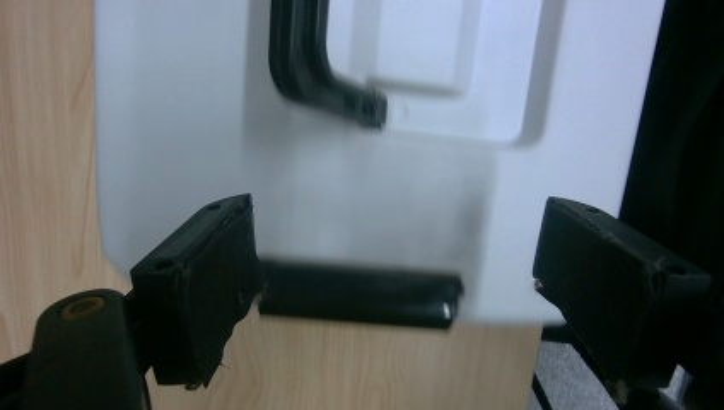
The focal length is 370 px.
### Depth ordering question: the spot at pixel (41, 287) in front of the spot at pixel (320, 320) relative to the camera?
no

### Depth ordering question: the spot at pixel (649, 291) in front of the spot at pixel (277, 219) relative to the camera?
yes

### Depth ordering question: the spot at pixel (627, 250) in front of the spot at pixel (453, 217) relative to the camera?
yes

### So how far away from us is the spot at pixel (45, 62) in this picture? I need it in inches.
approx. 9.6 inches

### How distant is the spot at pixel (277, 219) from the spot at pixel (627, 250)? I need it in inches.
approx. 3.7 inches

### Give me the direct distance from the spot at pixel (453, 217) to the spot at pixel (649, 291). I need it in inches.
approx. 2.5 inches

